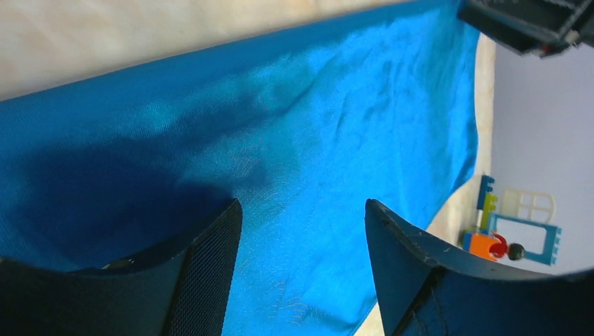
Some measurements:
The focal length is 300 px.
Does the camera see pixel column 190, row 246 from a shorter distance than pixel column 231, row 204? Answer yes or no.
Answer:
yes
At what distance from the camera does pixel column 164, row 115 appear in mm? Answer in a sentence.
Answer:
It's about 118 mm away.
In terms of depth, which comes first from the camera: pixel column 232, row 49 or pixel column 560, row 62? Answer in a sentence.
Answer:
Pixel column 232, row 49 is closer.
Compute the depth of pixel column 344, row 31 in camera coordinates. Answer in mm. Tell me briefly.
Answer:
Depth: 192 mm.
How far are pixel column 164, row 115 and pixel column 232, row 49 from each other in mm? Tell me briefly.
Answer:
45 mm or so.
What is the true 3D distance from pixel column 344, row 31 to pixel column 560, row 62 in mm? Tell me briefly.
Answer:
roughly 516 mm
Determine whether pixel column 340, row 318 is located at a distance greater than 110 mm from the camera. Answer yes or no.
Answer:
yes
